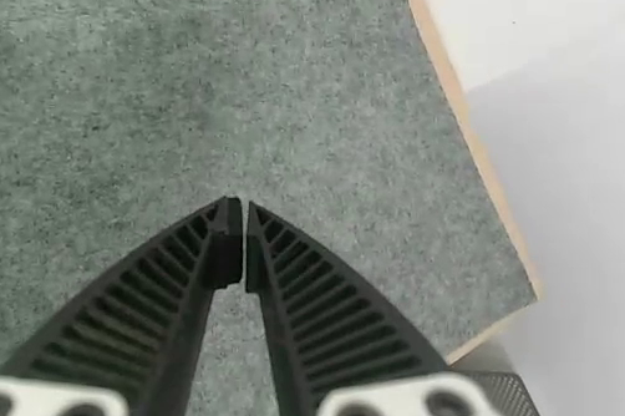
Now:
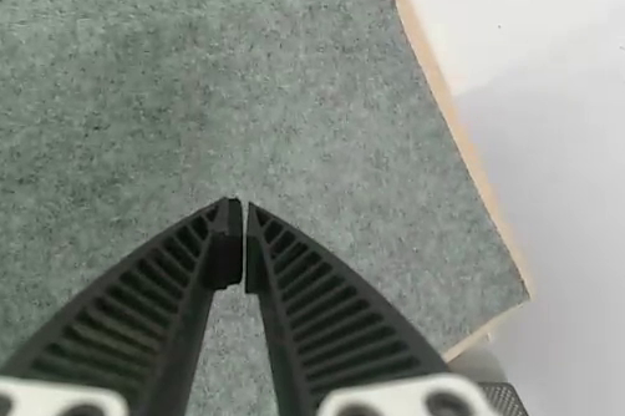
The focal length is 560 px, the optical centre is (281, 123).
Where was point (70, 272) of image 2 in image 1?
[66, 275]
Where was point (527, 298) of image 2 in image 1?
[534, 300]
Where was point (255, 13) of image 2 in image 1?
[261, 7]
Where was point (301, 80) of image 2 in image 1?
[307, 77]
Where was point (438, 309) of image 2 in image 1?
[442, 311]
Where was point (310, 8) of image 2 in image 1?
[318, 1]
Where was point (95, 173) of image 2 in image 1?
[93, 175]
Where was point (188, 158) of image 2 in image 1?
[189, 158]
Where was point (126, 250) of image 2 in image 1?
[124, 253]
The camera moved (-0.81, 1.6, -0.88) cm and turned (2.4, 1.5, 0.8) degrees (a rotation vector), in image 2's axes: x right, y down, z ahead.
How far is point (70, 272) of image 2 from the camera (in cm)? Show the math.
Same point in image 1: (66, 275)
Lens distortion: small
Corrected for the turn = (66, 275) rotated by (-2.4, -1.5, -0.8) degrees = (49, 305)
Disparity in y = 305 - 272 = 33 px
Pixels from centre = 305 - 123 = 182 px
Depth = (focal length * move down - pixels from centre * move ahead) / disparity = (560 * 1.6 - 182 * (-0.88)) / 33 = (896 - (-160.16)) / 33 = 1056.16 / 33 = 32.0 cm
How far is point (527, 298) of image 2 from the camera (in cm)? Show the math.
Same point in image 1: (534, 300)
Lens distortion: small
Corrected for the turn = (534, 300) rotated by (-2.4, -1.5, -0.8) degrees = (523, 320)
Disparity in y = 320 - 298 = 22 px
Pixels from centre = 320 - 123 = 197 px
Depth = (focal length * move down - pixels from centre * move ahead) / disparity = (560 * 1.6 - 197 * (-0.88)) / 22 = (896 - (-173.36)) / 22 = 1069.36 / 22 = 48.6 cm
